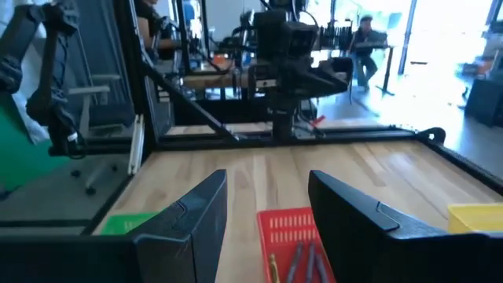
<question>Which horizontal and vertical shift centers the end effector on the red basket near [287, 227]?</question>
<answer>Right 1.7 inches, then down 7.7 inches</answer>
<question>Are your fingers closer to the green basket near [122, 222] or the yellow basket near [472, 217]?</question>
<answer>The green basket</answer>
<question>Is the gripper going to be short of the red basket near [287, 227] even after moving 10 inches in the direction it points?</question>
<answer>Nope</answer>
